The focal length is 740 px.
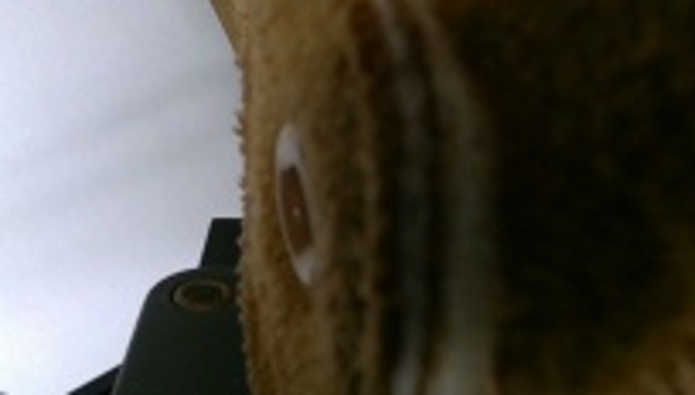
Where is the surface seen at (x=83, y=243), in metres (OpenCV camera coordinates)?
(-0.065, 0.011, 0.180)

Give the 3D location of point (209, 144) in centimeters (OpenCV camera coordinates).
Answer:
(-3.3, -1.3, 17.7)

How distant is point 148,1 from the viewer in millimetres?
168

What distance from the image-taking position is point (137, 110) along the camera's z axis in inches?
6.84

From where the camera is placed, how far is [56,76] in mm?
171

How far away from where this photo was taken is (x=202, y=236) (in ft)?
0.597

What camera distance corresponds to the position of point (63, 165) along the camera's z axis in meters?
0.176

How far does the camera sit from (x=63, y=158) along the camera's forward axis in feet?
0.575

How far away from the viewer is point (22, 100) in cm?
17.2

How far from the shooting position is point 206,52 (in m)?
0.172

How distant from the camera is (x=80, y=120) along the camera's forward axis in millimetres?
173

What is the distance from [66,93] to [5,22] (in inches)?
0.85

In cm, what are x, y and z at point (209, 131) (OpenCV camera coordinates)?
(-3.3, -1.6, 17.6)
